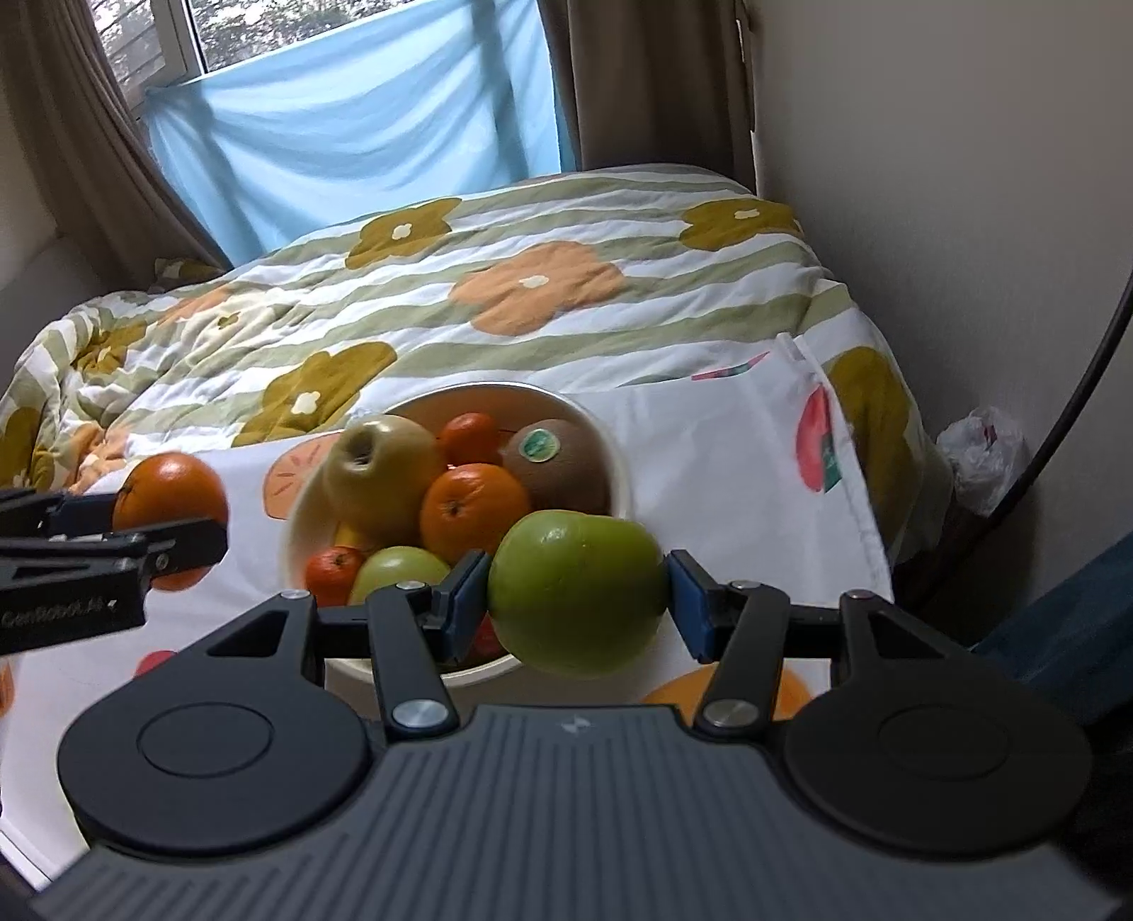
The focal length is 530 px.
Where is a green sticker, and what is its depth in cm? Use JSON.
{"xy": [540, 445], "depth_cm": 28.1}
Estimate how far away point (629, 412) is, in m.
0.355
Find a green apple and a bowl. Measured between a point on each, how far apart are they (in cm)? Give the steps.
Green apple: pixel (576, 586), depth ~ 11.9 cm
Bowl: pixel (513, 404), depth ~ 33.4 cm
Difference across the image ~ 6.7 cm
Depth difference = 33.4 - 11.9 = 21.5 cm
Total distance = sqrt(difference across the image**2 + depth difference**2) = sqrt(6.7**2 + 21.5**2) = 22.5 cm
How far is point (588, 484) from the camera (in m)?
0.274
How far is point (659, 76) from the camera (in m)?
1.145
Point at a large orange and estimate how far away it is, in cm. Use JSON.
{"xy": [474, 503], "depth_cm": 25.0}
